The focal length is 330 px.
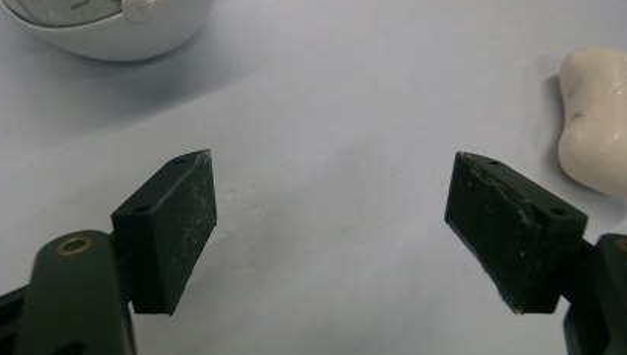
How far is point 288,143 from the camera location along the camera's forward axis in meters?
0.155

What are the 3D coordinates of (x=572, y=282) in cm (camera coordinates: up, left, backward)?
(-2.3, -5.6, -7.2)

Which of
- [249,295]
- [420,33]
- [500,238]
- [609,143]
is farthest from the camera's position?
[420,33]

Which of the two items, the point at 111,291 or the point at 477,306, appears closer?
the point at 111,291

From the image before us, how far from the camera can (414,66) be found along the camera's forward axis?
0.636ft

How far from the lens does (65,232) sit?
120mm

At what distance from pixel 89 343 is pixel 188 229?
0.134ft

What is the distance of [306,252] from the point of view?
0.445ft

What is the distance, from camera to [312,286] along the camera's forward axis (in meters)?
0.131

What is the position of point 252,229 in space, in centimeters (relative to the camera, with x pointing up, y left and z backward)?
(-2.1, 2.5, -13.5)

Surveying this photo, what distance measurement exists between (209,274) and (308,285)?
0.038 metres

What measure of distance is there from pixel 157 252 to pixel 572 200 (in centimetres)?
20.0

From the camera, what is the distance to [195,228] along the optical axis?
0.092 meters

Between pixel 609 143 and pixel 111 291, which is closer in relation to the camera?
pixel 111 291

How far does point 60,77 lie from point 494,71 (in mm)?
233

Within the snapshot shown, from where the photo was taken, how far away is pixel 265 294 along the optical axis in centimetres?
12.6

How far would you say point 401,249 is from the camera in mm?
145

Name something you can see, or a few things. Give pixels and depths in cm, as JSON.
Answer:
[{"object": "soap", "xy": [600, 122], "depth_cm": 17.0}, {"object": "dish", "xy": [111, 26], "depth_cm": 11.8}]
